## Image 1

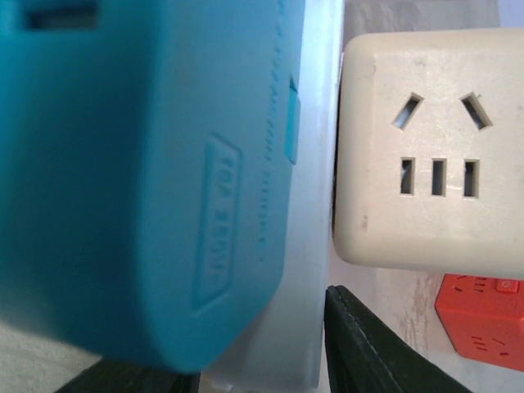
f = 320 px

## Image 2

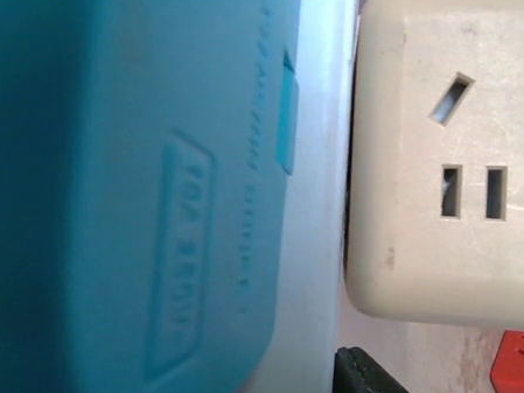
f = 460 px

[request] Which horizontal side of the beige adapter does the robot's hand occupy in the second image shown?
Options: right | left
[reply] left
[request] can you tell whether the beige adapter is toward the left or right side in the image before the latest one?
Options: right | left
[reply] right
